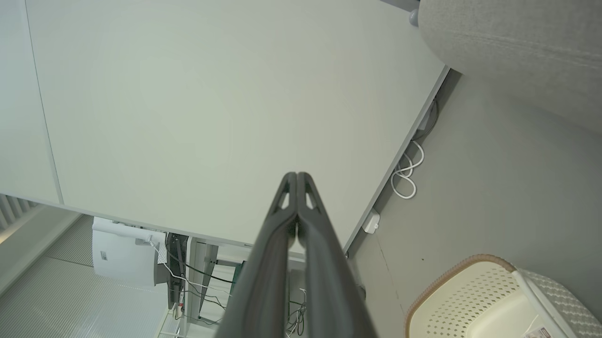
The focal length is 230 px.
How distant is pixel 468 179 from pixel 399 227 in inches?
11.88

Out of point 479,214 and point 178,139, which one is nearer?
point 479,214

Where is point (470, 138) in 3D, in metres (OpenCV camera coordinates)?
(0.461, -0.077, 0.601)

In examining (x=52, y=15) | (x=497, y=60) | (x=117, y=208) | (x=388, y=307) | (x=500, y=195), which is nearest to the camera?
(x=497, y=60)

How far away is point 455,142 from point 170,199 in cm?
97.7

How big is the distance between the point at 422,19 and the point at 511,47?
21.2 centimetres

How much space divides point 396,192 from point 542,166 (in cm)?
46.3

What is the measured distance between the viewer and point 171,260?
113.6 cm

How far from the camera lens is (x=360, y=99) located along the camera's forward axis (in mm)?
693

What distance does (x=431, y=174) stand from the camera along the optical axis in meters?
0.714

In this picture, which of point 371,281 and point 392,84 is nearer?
point 392,84

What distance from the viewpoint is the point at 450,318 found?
0.464m

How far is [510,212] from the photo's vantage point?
1.507ft

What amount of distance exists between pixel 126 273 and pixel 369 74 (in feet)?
4.734

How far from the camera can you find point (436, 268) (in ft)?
2.004

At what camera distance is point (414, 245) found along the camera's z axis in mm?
712

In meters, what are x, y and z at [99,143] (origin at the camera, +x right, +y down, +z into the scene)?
(-0.661, -0.078, 0.738)

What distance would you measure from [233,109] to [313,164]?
1.045ft

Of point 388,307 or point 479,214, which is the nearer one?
point 479,214

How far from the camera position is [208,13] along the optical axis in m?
0.571

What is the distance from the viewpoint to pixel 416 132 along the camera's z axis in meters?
0.813

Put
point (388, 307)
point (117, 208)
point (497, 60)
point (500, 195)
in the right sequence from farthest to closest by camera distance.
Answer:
point (117, 208)
point (388, 307)
point (500, 195)
point (497, 60)

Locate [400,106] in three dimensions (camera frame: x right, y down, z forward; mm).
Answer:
(315, -191, 706)
